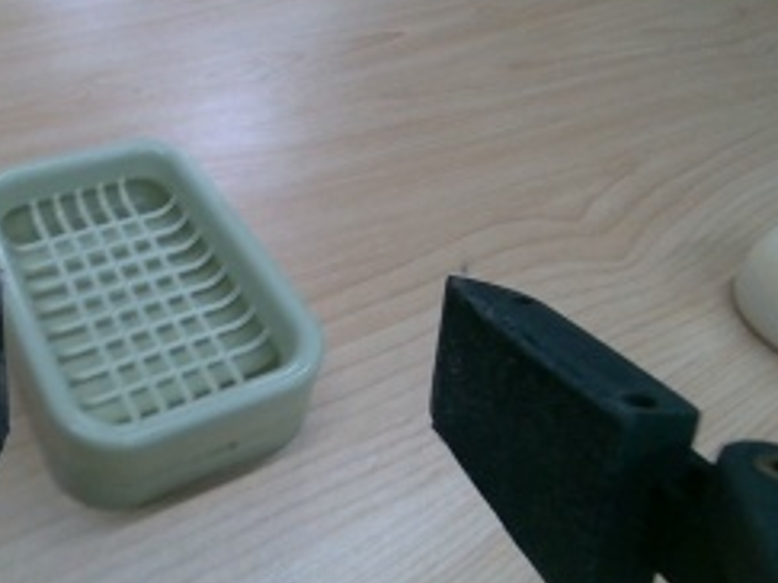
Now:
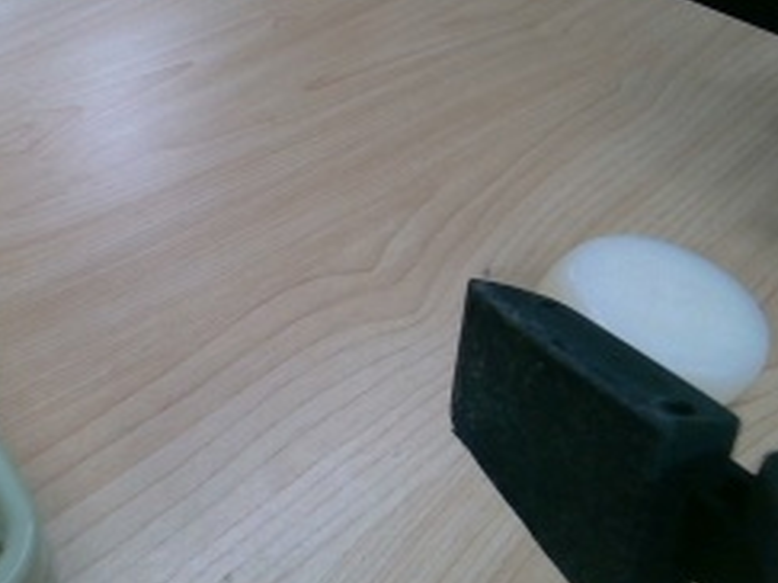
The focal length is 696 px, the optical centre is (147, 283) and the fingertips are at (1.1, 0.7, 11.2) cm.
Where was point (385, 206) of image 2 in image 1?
[590, 171]
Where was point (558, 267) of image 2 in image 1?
[761, 245]
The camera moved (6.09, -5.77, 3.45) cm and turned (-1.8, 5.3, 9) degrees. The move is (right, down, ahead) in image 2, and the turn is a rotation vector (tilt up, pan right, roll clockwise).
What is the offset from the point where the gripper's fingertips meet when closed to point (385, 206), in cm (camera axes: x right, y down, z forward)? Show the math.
In image 1: (590, 171)
Lens distortion: small
With the camera's turn undone = (590, 171) rotated by (1.8, -5.3, -9) degrees = (484, 95)
Disparity in y = 95 - 206 = -111 px
Pixels from centre = 95 - 283 = -188 px
Depth = (focal length * move down - pixels from centre * move ahead) / disparity = (696 * (-5.77) - (-188) * 3.45) / (-111) = (-4015.92 - (-648.6)) / (-111) = -3367.32 / (-111) = 30.3 cm
Right of the camera = (x - centre x) * depth / focal length = (385 - 147) * 30.3 / 696 = 10.4 cm
Down from the camera = (y - centre y) * depth / focal length = (206 - 283) * 30.3 / 696 = -3.4 cm
Offset = (right, down, depth) - fingertips = (10.4, -3.4, 30.3) - (1.1, 0.7, 11.2) = (9.3, -4.1, 19.1) cm
Between the fingers? no
